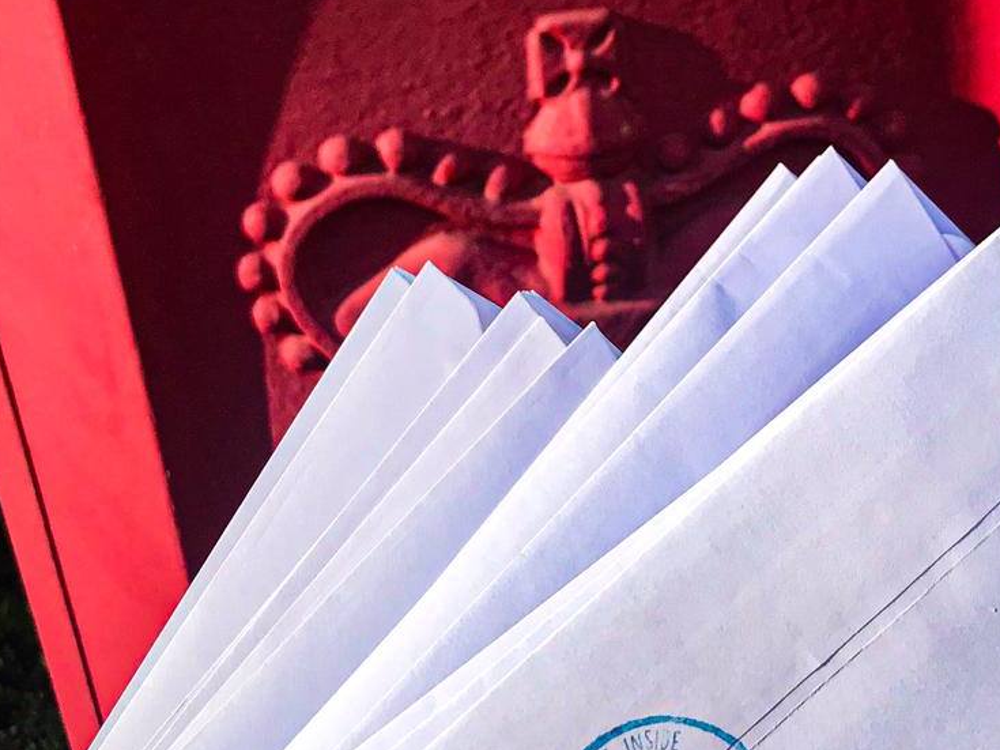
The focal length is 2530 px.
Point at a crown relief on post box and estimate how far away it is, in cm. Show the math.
Location: (532, 195)
Opposite edges: (238, 272), (900, 110)
Apparent span = √((900 - 238)² + (272 - 110)²) = 682 px
Physical span ≈ 14.1 cm
Depth = focal length · physical span / apparent span = 2530 · 14.1 / 682 = 52.3 cm
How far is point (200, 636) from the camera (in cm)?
44.6
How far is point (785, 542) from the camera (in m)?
0.375
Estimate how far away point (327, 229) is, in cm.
52.0
